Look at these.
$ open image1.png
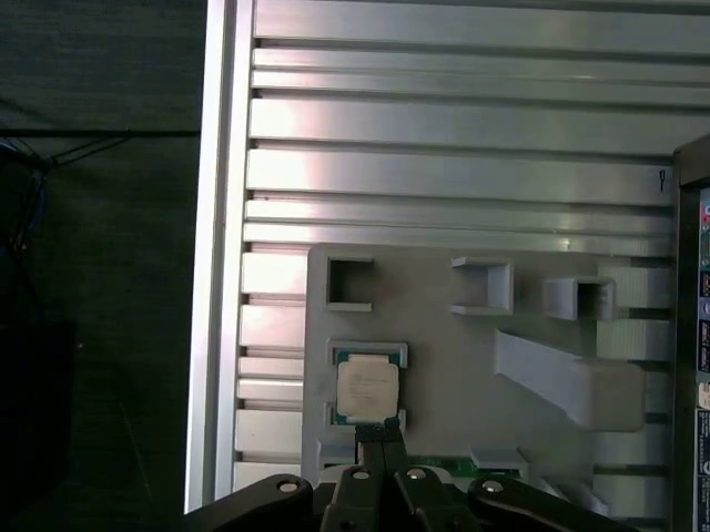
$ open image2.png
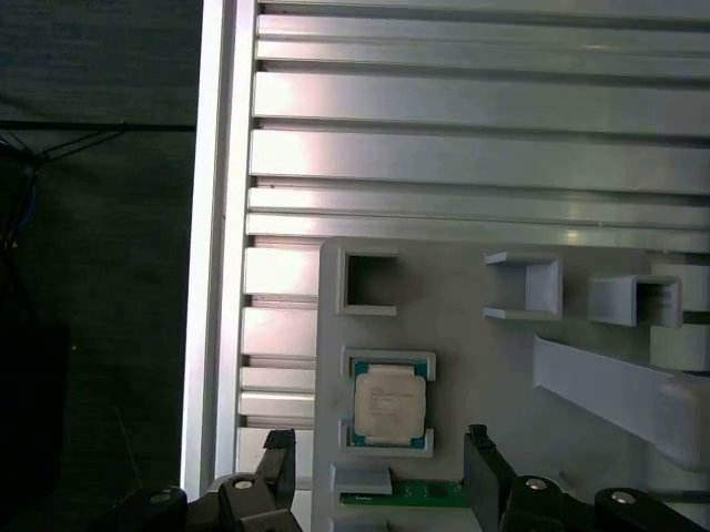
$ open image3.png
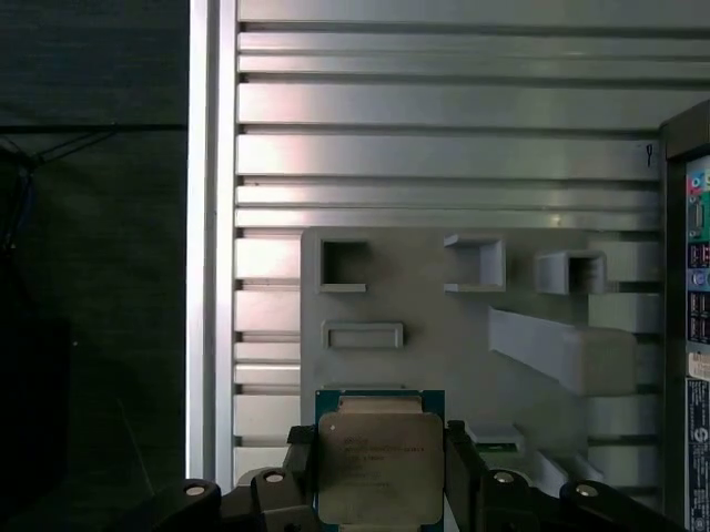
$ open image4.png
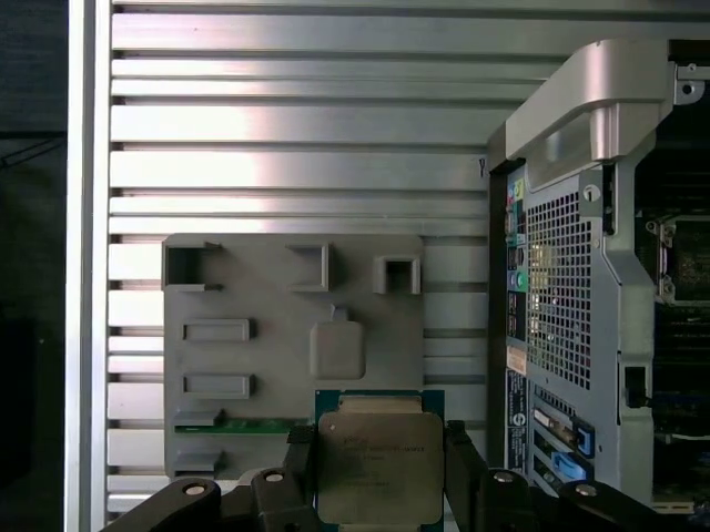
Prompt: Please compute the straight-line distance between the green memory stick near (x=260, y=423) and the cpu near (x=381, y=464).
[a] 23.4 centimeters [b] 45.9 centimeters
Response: [a]

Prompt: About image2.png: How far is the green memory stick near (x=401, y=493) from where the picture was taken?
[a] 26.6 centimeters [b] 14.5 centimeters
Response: [a]

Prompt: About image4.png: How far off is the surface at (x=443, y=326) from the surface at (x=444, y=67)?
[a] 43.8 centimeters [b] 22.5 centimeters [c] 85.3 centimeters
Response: [b]

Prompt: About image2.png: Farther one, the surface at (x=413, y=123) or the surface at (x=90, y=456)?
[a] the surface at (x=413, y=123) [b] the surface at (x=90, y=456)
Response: [b]

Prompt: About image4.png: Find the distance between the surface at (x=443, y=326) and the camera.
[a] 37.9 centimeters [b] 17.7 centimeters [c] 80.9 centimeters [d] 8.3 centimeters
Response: [a]

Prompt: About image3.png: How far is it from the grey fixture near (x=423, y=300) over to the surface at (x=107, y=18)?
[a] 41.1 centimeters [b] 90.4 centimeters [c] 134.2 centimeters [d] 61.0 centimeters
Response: [c]

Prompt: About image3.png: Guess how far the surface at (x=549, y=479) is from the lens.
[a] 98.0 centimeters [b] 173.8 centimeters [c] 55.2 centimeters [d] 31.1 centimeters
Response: [d]

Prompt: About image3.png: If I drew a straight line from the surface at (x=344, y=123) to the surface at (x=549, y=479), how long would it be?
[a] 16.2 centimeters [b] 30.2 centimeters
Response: [b]

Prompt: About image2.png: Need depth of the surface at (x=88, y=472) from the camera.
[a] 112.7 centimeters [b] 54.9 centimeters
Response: [a]

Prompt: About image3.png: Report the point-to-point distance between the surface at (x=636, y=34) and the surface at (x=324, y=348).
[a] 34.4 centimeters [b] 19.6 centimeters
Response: [a]

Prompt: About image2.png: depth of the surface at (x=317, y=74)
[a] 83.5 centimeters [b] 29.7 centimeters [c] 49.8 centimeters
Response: [b]

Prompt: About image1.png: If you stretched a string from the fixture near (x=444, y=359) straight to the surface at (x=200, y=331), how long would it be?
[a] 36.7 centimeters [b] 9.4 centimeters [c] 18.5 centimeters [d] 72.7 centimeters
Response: [c]

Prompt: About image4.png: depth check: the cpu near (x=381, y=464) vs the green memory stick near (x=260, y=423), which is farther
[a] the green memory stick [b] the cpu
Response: [a]

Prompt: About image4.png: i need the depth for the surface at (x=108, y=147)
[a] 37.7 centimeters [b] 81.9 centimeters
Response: [a]

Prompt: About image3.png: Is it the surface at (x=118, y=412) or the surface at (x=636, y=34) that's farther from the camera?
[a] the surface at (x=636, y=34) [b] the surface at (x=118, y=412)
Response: [b]

